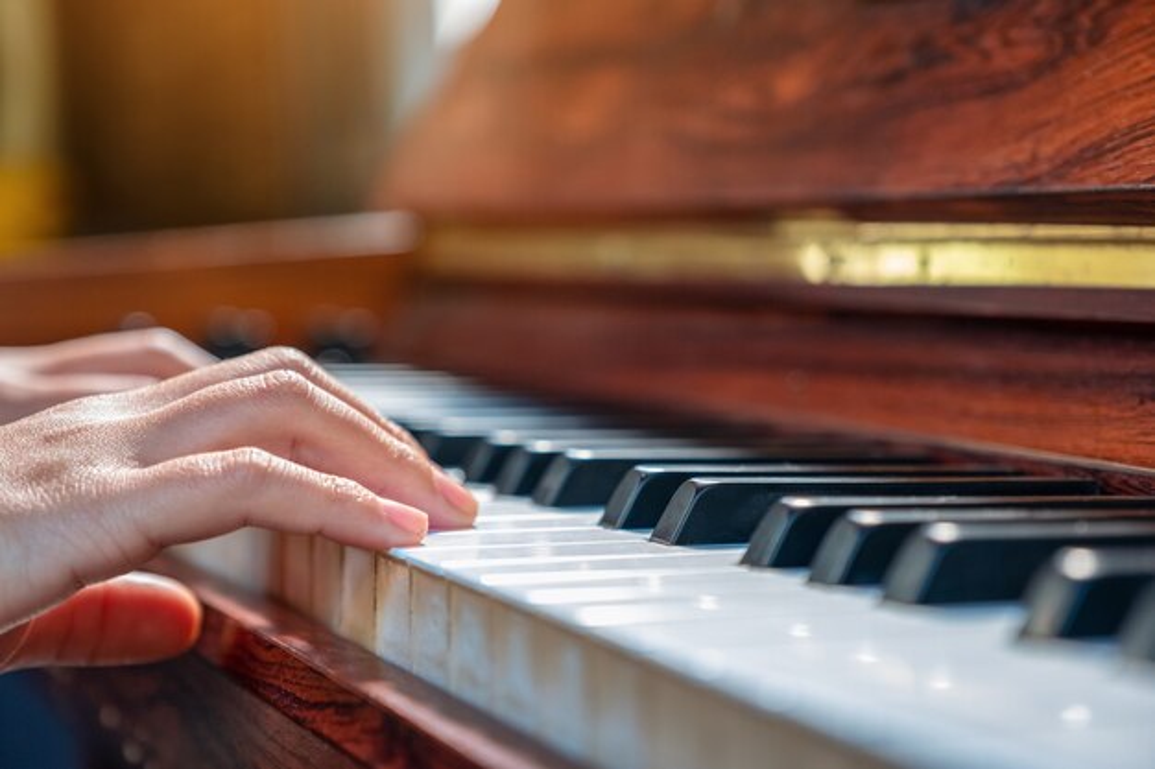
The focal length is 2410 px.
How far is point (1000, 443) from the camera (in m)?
0.565
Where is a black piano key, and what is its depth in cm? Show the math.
Position in the image: (757, 498)
Endpoints: (657, 524), (1085, 484)
Span in pixels = √((1085 - 657)² + (524 - 484)²) = 430 px
Actual span ≈ 8.7 cm
Depth = focal length × actual span / span in pixels = 2410 × 8.7 / 430 = 48.8 cm
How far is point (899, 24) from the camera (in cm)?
61.9
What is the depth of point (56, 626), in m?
0.571
